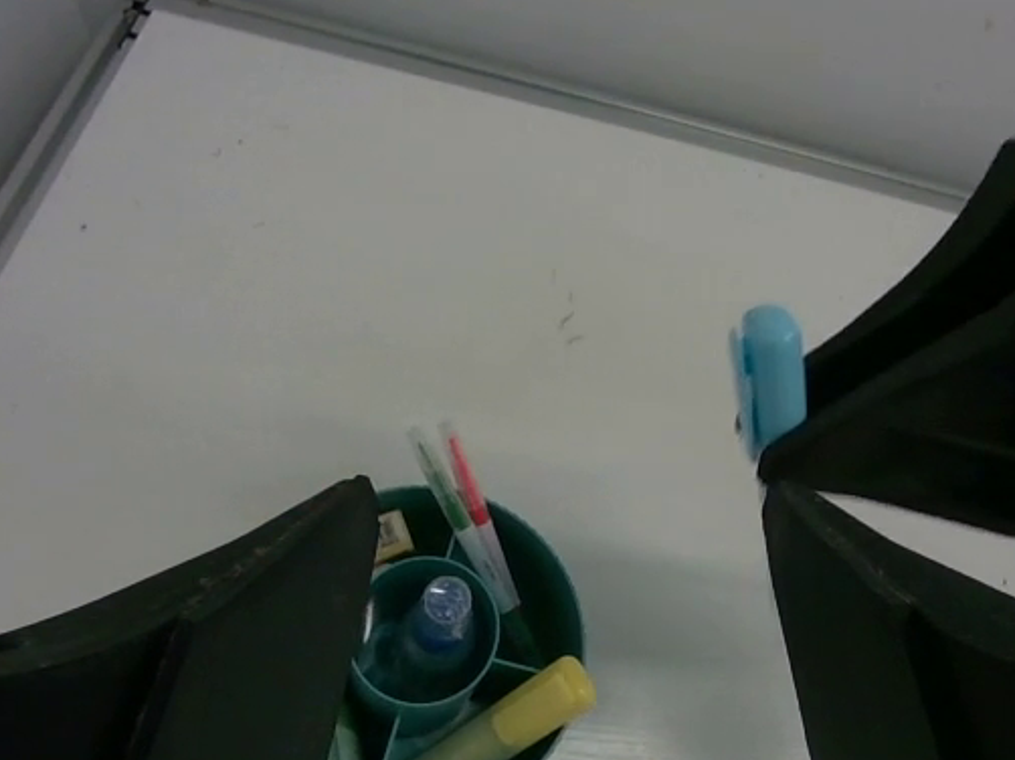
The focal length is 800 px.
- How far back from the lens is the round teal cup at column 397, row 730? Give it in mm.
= 338
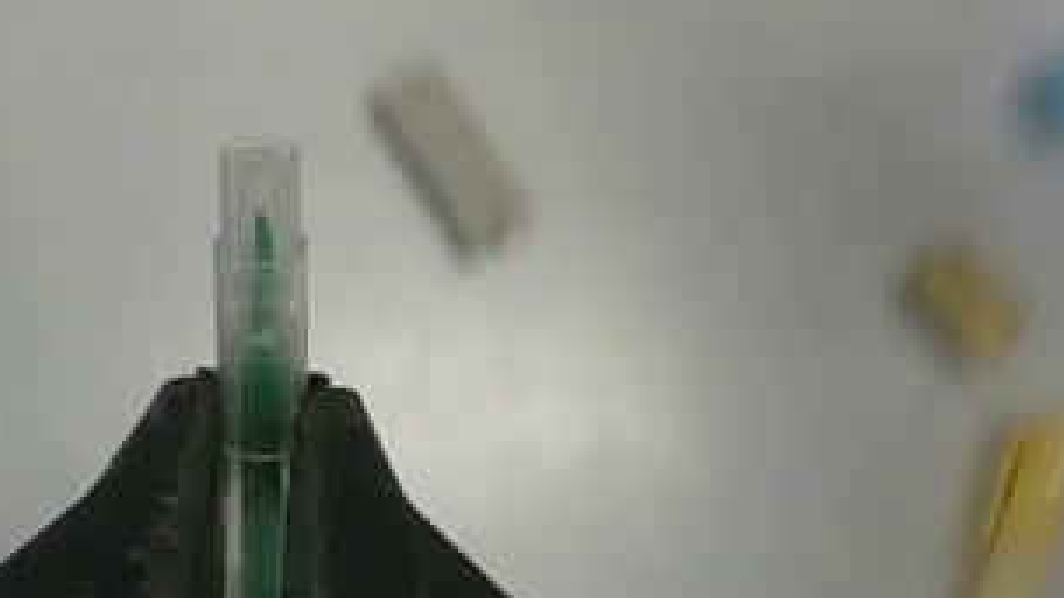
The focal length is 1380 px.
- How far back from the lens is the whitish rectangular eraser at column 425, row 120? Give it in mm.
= 383
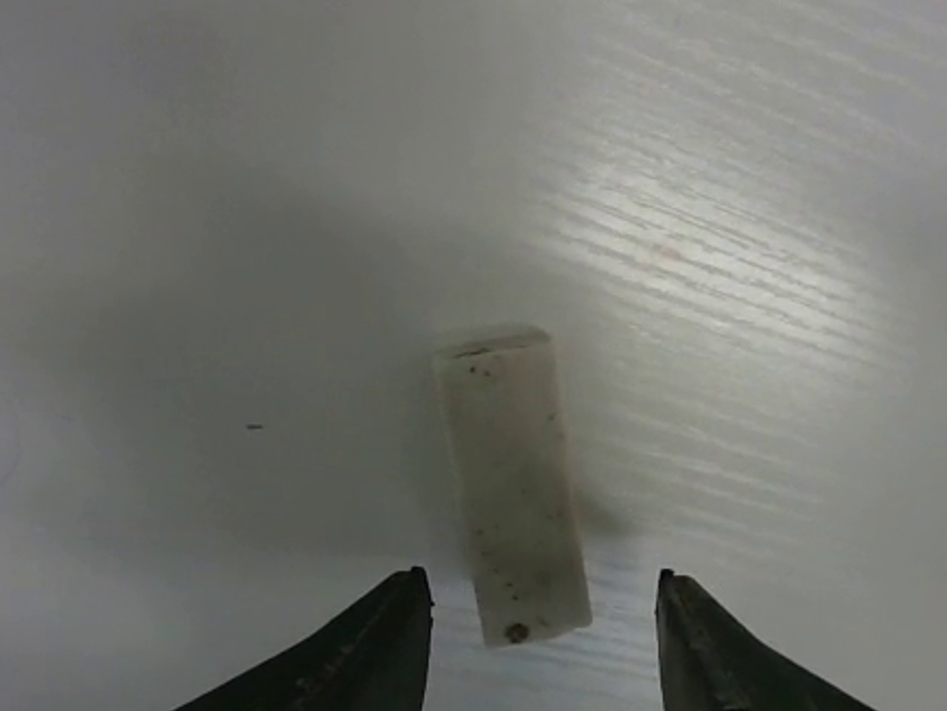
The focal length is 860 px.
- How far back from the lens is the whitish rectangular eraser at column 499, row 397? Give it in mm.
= 143
